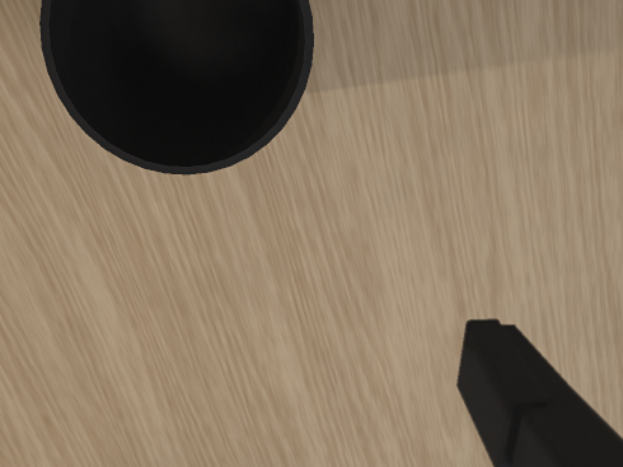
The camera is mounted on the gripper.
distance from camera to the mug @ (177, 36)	30.3 cm
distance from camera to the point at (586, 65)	31.2 cm
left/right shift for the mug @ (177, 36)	2.8 cm to the left
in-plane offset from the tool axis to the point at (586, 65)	16.9 cm to the right, 0.7 cm up
